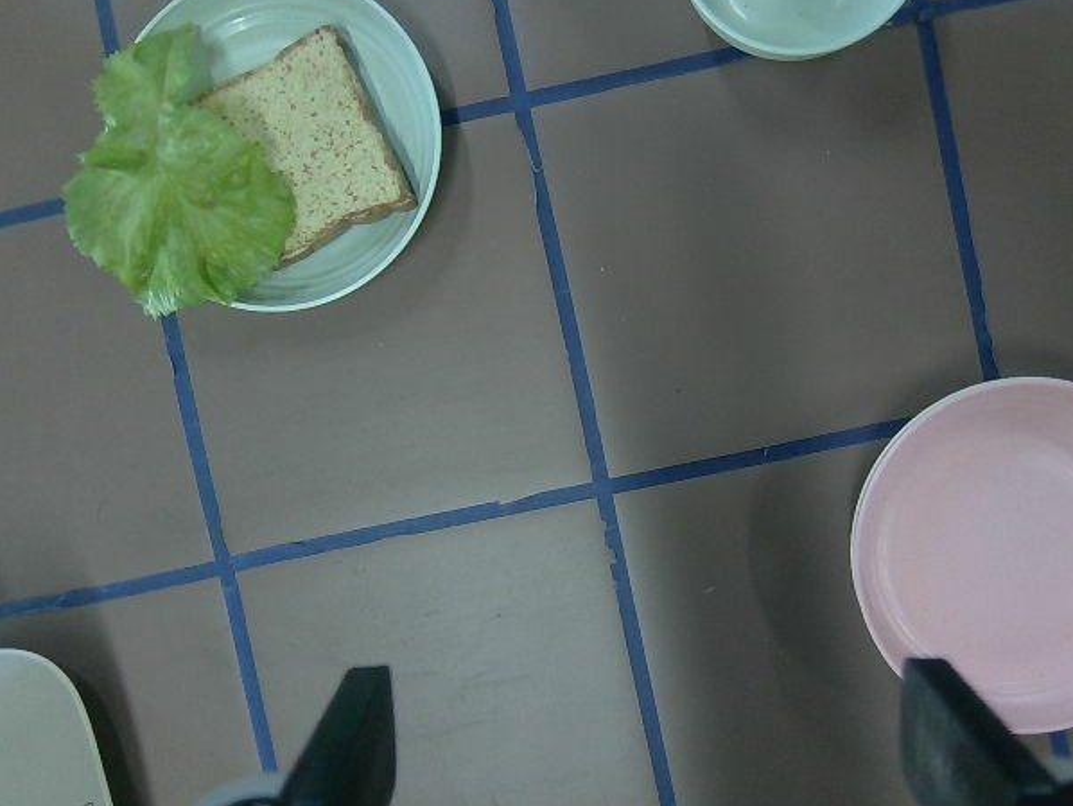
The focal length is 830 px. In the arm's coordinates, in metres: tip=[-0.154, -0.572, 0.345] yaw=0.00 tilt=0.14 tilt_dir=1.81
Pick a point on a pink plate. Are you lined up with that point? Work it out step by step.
Pink plate: at (1000, 517)
Going straight down, the gripper lands at: (622, 485)
Error right in the picture: about 0.225 m
Error up in the picture: about -0.023 m
Picture right, in the arm's axes = (cos(yaw), sin(yaw)) = (cos(0.00), sin(0.00)) = (1.000, 0.000)
Picture up, in the arm's axes = (-sin(yaw), cos(yaw)) = (0.000, 1.000)
Move = error right * picture right + error up * picture up = 0.225 * (1.000, 0.000) + (-0.023) * (0.000, 1.000) = (0.225, -0.023) m
Goal = tip + move = (-0.154, -0.572) + (0.225, -0.023) = (0.071, -0.595) m
Length of the move = sqrt(0.225^2 + (-0.023)^2) = 0.226 m
Lined up (within 0.02 m)? 0.226 >= 0.02, so no
